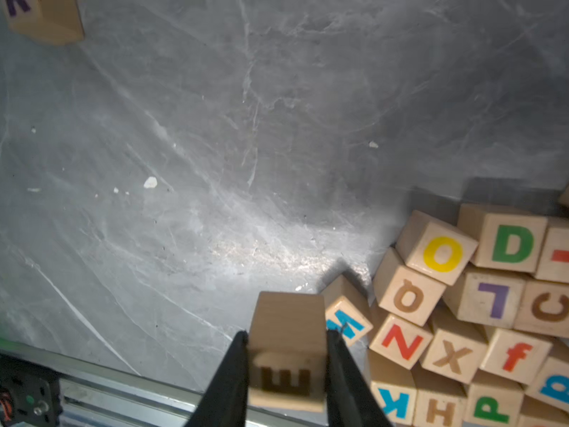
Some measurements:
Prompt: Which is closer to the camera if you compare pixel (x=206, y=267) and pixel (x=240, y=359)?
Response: pixel (x=240, y=359)

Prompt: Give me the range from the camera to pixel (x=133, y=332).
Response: 235 millimeters

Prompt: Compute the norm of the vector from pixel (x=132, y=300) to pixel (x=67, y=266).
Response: 76 millimeters

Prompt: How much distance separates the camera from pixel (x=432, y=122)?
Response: 154 millimeters

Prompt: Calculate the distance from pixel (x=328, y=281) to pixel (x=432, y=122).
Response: 124 millimeters

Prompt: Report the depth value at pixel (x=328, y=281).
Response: 188 millimeters

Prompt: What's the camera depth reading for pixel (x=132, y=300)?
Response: 226 millimeters

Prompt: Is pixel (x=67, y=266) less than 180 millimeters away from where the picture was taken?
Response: no

